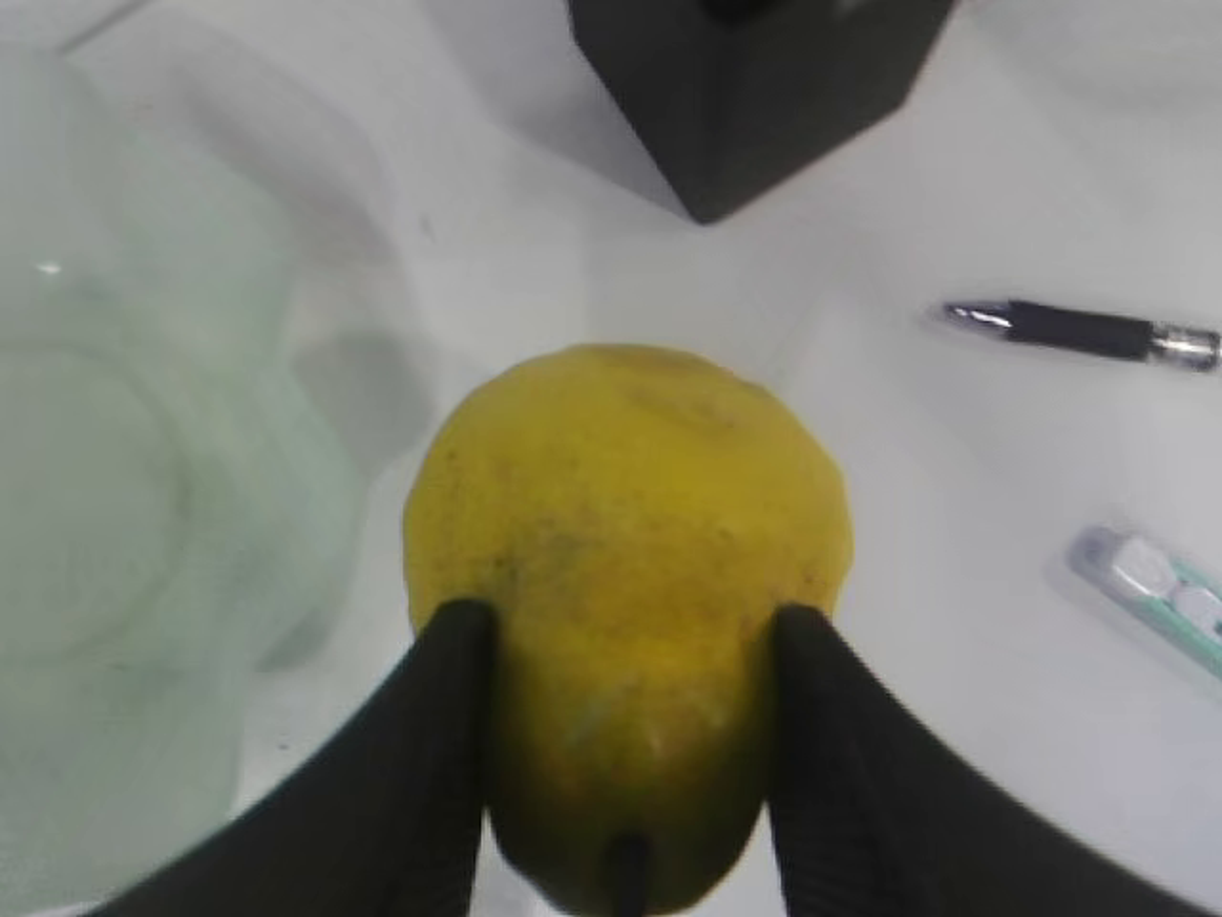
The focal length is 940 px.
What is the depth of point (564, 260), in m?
0.271
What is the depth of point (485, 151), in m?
0.276
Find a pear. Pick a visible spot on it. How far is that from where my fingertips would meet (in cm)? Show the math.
Where the fingertips would meet: pixel (629, 675), depth ≈ 12.0 cm
Pear: pixel (629, 583), depth ≈ 10.5 cm
Ahead = object depth - fingertip depth = 10.5 - 12.0 = -1.5 cm
Right of the fingertips ≈ 0.0 cm
Down from the fingertips ≈ -1.4 cm
Distance = √(ahead² + right² + down²) = √((-1.5)² + 0.0² + (-1.4)²) = 2.1 cm
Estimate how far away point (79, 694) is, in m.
0.261
